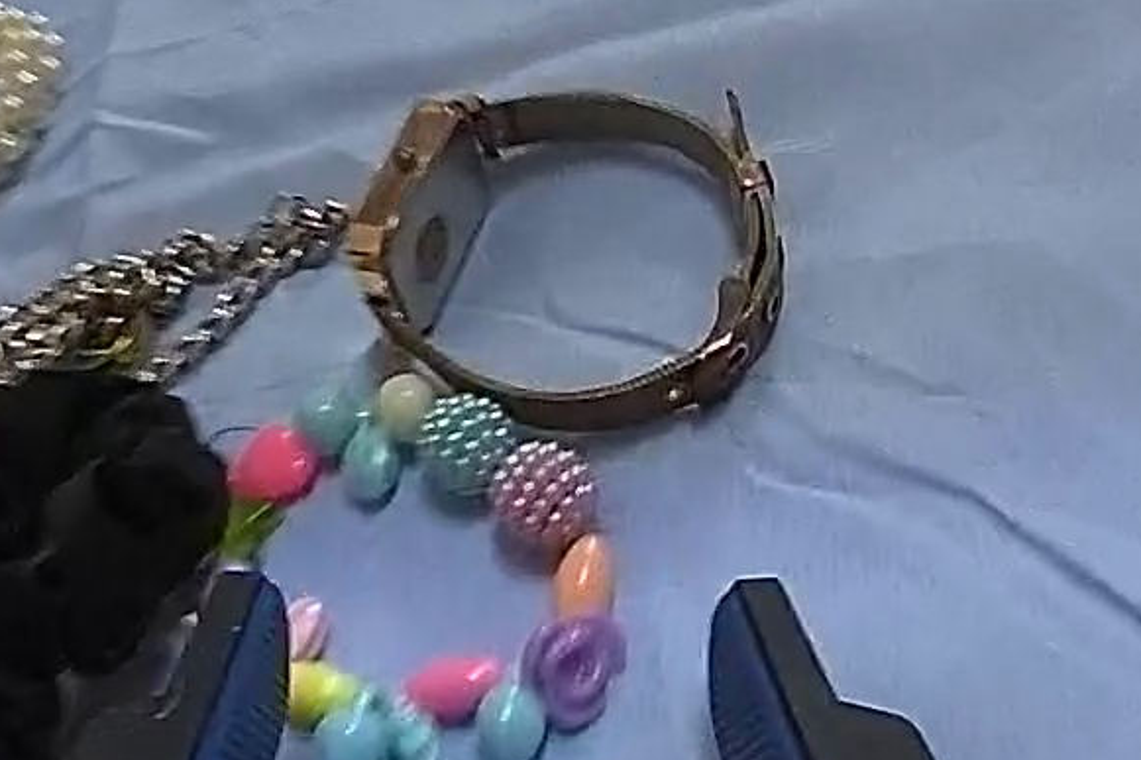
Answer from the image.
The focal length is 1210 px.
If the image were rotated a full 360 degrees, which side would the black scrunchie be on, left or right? left
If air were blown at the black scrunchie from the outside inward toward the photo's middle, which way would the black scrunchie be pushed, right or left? right
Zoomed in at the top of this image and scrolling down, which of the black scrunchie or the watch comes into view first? the watch
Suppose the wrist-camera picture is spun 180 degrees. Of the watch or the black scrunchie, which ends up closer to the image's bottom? the watch
